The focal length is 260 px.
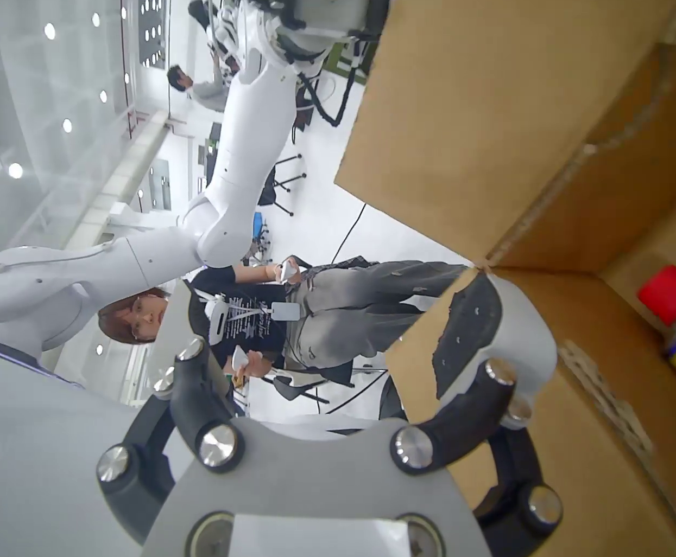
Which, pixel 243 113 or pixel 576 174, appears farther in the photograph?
pixel 243 113

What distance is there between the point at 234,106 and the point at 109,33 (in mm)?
6901

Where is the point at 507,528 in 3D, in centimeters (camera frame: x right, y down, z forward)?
(4.0, 5.9, 5.8)

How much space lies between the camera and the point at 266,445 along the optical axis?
5.9cm

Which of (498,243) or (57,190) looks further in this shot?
(57,190)

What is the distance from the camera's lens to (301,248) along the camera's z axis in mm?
2900

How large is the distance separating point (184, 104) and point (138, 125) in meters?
1.06

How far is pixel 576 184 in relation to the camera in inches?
5.29

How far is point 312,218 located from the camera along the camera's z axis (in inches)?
107.83

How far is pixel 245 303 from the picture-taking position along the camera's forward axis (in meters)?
1.03

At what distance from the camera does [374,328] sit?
2.649 feet

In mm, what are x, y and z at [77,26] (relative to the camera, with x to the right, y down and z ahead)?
(-4157, -4042, 3259)

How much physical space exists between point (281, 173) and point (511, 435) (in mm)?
4154

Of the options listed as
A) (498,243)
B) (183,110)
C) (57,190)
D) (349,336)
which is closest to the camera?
(498,243)

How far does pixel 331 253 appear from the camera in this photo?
223.7cm

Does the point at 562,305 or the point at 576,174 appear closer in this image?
the point at 576,174

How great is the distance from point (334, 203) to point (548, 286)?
223.8 cm

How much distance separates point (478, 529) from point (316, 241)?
2.54m

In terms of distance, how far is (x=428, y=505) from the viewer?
5.1cm

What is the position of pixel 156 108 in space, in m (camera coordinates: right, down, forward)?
(-3.803, -3.544, 4.920)

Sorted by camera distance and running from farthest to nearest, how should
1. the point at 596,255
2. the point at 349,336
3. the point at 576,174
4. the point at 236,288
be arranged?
1. the point at 236,288
2. the point at 349,336
3. the point at 596,255
4. the point at 576,174

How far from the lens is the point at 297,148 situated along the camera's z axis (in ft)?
11.67

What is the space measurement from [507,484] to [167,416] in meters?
0.10
